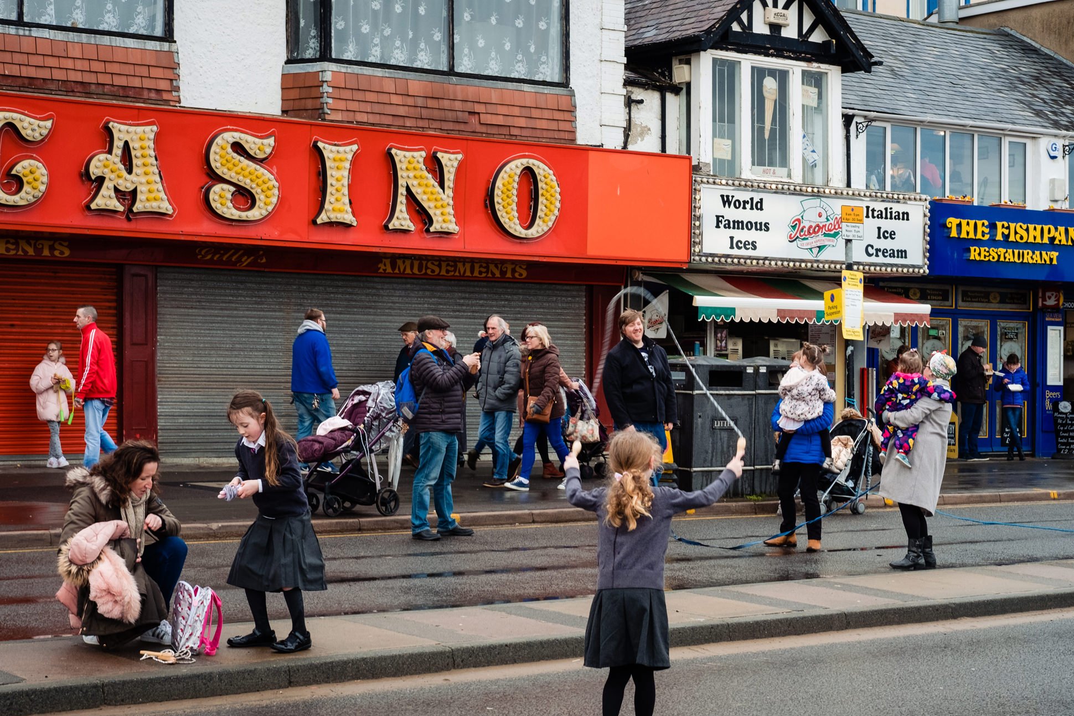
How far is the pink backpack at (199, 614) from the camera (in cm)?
760.5
